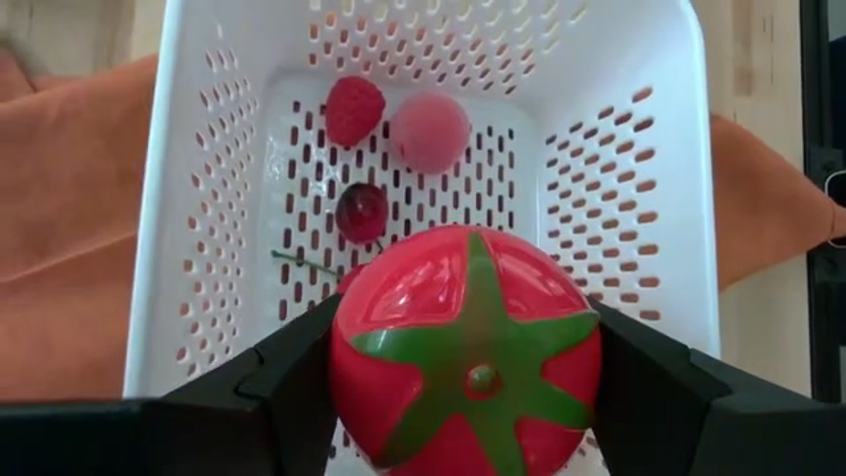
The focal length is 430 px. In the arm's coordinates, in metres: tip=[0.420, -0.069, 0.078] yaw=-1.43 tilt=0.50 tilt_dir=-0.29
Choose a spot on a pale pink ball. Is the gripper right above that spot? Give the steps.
Pale pink ball: pixel (430, 130)
Spot straight below the gripper: (465, 316)
Gap right in the image ≈ 0.005 m, after correcting for the viewing angle (in raw pixels, the point is left of the landing spot)
Gap up in the image ≈ 0.070 m
Image right, in the arm's axes = (cos(yaw), sin(yaw)) = (cos(-1.43), sin(-1.43)) = (0.140, -0.990)
Image up, in the arm's axes = (-sin(yaw), cos(yaw)) = (0.990, 0.140)
Move = gap right × image right + gap up × image up = 0.005 × (0.140, -0.990) + 0.070 × (0.990, 0.140) = (0.070, 0.005) m
New position = tip + move = (0.420, -0.069) + (0.070, 0.005) = (0.490, -0.064) m
Length of the move = √(0.070² + 0.005²) = 0.070 m
Lined up (within 0.02 m)? 0.070 ≥ 0.02, so no
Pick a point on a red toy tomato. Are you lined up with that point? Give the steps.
Red toy tomato: pixel (465, 351)
Spot straight below the gripper: (465, 316)
Gap right in the image ≈ -0.011 m
Gap up in the image ≈ -0.004 m
Image right, in the arm's axes = (cos(yaw), sin(yaw)) = (cos(-1.43), sin(-1.43)) = (0.140, -0.990)
Image up, in the arm's axes = (-sin(yaw), cos(yaw)) = (0.990, 0.140)
Move = gap right × image right + gap up × image up = -0.011 × (0.140, -0.990) + (-0.004) × (0.990, 0.140) = (-0.005, 0.010) m
New position = tip + move = (0.420, -0.069) + (-0.005, 0.010) = (0.415, -0.059) m
Length of the move = √((-0.005)² + 0.010²) = 0.011 m
Lined up (within 0.02 m)? 0.011 < 0.02, so yes
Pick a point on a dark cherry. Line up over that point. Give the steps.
Dark cherry: pixel (362, 210)
Spot straight below the gripper: (465, 316)
Gap right in the image ≈ -0.022 m
Gap up in the image ≈ 0.037 m
Image right, in the arm's axes = (cos(yaw), sin(yaw)) = (cos(-1.43), sin(-1.43)) = (0.140, -0.990)
Image up, in the arm's axes = (-sin(yaw), cos(yaw)) = (0.990, 0.140)
Move = gap right × image right + gap up × image up = -0.022 × (0.140, -0.990) + 0.037 × (0.990, 0.140) = (0.034, 0.027) m
New position = tip + move = (0.420, -0.069) + (0.034, 0.027) = (0.454, -0.042) m
Length of the move = √(0.034² + 0.027²) = 0.043 m
Already lined up (within 0.02 m)? 0.043 ≥ 0.02, so no
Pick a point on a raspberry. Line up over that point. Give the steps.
Raspberry: pixel (353, 109)
Spot straight below the gripper: (465, 316)
Gap right in the image ≈ -0.026 m
Gap up in the image ≈ 0.078 m
Image right, in the arm's axes = (cos(yaw), sin(yaw)) = (cos(-1.43), sin(-1.43)) = (0.140, -0.990)
Image up, in the arm's axes = (-sin(yaw), cos(yaw)) = (0.990, 0.140)
Move = gap right × image right + gap up × image up = -0.026 × (0.140, -0.990) + 0.078 × (0.990, 0.140) = (0.074, 0.037) m
New position = tip + move = (0.420, -0.069) + (0.074, 0.037) = (0.494, -0.032) m
Length of the move = √(0.074² + 0.037²) = 0.083 m
Already lined up (within 0.02 m)? 0.083 ≥ 0.02, so no
